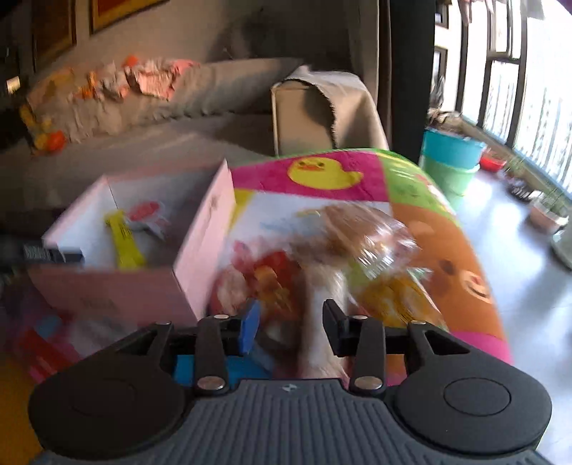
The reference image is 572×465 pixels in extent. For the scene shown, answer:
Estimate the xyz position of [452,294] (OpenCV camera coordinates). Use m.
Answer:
(0.155, 0.049, 0.218)

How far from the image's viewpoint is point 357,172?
16.57 inches

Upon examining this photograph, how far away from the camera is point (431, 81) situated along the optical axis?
0.910 metres

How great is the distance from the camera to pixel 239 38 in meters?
1.041

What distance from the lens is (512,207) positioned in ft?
4.634

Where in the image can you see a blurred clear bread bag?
[358, 236]

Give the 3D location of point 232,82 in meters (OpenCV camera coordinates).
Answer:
(-0.278, -0.762, 1.075)

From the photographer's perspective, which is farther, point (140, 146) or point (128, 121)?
point (128, 121)

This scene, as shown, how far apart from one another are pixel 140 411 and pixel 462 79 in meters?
3.959

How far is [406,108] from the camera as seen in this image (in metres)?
0.970

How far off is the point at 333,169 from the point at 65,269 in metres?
0.406

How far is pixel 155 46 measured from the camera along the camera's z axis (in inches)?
44.42

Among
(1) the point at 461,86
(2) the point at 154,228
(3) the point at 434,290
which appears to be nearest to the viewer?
(3) the point at 434,290

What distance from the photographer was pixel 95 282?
16.8 centimetres

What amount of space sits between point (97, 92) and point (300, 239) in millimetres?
1698

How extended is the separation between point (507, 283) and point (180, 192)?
134.4cm

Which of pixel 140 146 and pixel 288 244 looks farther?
pixel 140 146

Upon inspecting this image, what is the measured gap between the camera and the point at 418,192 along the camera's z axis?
373 mm
